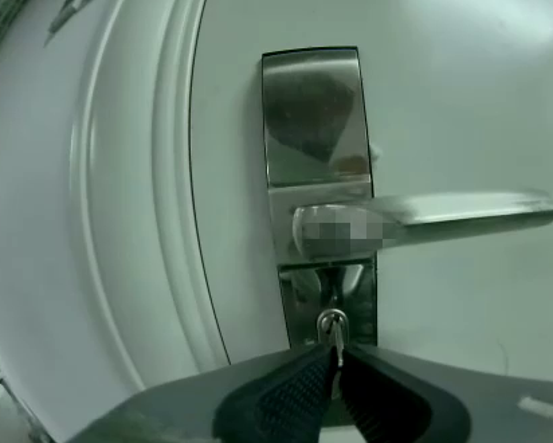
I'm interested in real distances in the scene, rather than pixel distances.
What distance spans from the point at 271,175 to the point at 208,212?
0.052 meters

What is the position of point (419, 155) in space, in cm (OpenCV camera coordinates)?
(9.3, -4.8, 11.2)

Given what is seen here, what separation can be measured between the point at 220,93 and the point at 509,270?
269 mm

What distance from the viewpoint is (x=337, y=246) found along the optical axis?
0.119m

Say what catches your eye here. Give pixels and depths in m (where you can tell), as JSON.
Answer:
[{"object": "handle", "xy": [465, 211], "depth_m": 0.105}, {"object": "lock plate", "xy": [313, 134], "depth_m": 0.117}, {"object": "small key", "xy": [333, 326]}]

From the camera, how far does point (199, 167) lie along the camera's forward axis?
0.142 m

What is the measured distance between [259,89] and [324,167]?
0.232 feet

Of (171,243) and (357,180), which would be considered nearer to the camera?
(357,180)

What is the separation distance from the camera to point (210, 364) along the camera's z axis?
15.0 centimetres

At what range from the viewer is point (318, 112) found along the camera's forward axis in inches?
4.58

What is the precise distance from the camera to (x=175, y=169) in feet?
0.474

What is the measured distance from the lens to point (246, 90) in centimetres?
13.1

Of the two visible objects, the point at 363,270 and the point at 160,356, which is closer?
the point at 363,270

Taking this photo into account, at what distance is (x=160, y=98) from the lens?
141 millimetres

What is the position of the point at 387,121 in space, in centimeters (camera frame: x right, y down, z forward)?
(7.0, -6.9, 11.5)

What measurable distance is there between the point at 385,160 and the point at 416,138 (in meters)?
0.028

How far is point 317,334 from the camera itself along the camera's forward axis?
0.404 feet
